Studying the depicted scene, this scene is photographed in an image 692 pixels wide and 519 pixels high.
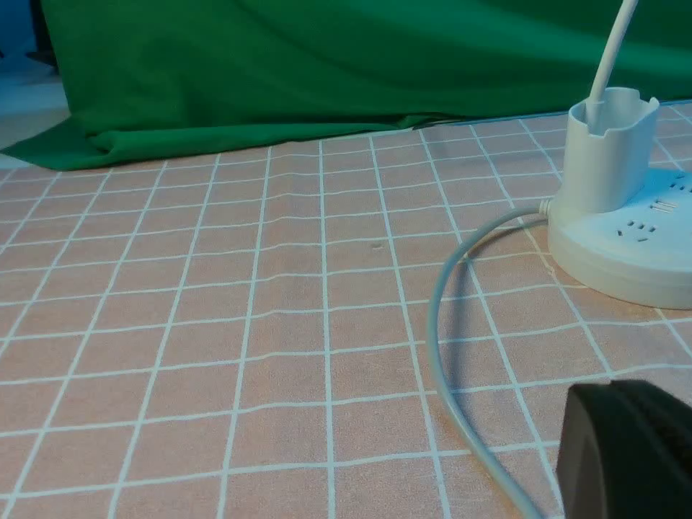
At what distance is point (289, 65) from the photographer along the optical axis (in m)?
0.617

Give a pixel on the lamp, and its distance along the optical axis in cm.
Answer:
[664,244], 36.4 cm

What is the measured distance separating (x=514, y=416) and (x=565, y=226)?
0.147 meters

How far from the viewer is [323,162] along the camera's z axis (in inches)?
22.88

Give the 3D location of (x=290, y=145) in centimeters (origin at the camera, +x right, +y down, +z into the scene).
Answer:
(-5.3, -10.9, 62.4)

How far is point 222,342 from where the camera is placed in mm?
377

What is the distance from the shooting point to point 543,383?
0.324 meters

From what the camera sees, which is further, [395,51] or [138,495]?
[395,51]

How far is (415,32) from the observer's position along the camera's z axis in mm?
595

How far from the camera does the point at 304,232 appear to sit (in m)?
0.479

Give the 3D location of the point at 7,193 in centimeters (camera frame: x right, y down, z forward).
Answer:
(-29.8, -5.8, 58.6)

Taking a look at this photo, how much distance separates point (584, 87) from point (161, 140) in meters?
0.404

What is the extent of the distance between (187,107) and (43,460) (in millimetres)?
404

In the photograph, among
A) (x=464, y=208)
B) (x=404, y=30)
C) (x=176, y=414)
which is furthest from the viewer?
(x=404, y=30)

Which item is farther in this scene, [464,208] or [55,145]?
[55,145]

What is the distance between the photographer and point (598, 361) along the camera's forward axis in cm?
33.4

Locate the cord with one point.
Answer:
[432, 331]

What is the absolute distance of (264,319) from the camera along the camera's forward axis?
39.2 centimetres

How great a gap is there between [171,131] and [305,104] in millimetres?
132
